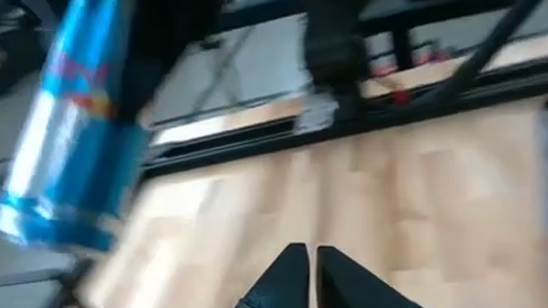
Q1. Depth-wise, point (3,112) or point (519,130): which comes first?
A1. Point (519,130).

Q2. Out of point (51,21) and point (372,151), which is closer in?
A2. Point (51,21).

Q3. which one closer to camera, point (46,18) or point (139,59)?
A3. Point (139,59).

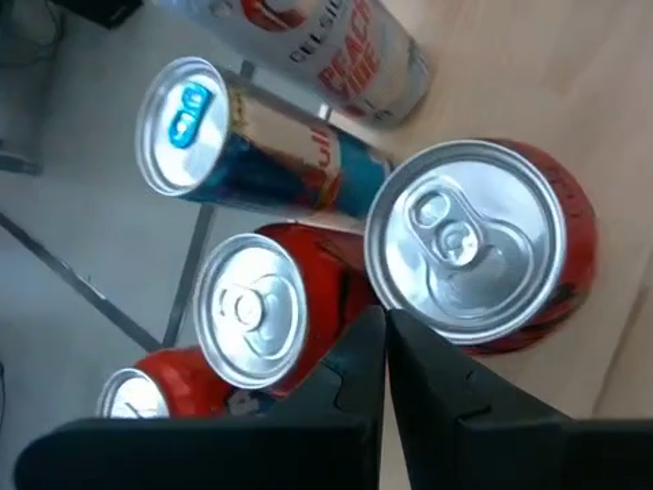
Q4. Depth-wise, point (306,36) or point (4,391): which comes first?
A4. Point (306,36).

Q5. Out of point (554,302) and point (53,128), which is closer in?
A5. Point (554,302).

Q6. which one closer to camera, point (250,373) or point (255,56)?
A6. Point (250,373).

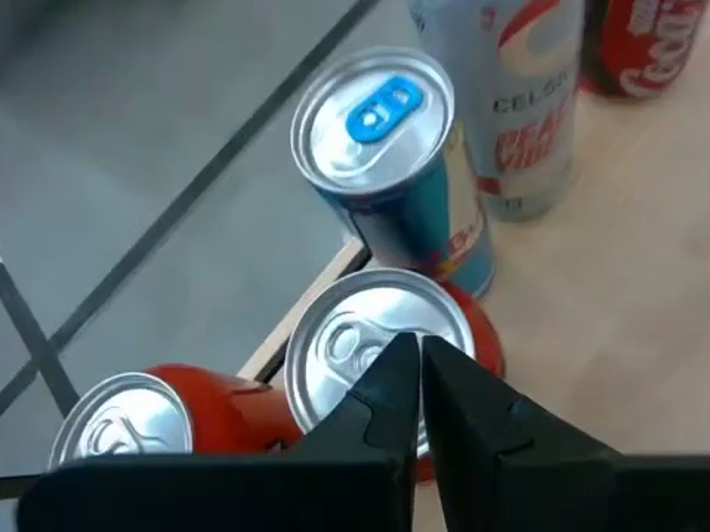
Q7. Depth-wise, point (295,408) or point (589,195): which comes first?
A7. Point (295,408).

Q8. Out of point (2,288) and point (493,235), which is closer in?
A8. Point (493,235).

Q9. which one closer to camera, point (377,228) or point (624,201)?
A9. Point (377,228).

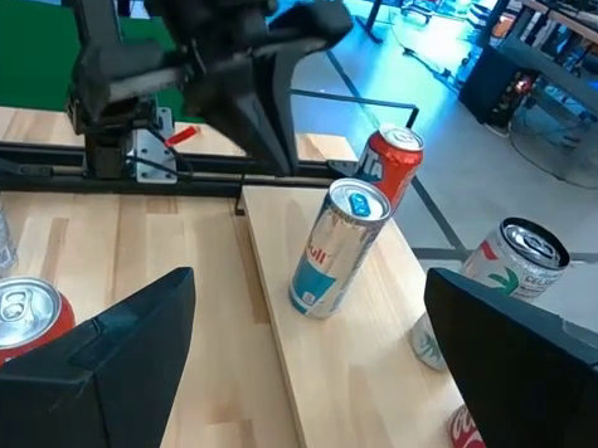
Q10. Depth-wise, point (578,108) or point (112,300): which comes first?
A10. Point (112,300).

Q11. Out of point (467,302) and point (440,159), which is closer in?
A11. Point (467,302).

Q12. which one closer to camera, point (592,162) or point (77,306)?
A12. Point (77,306).

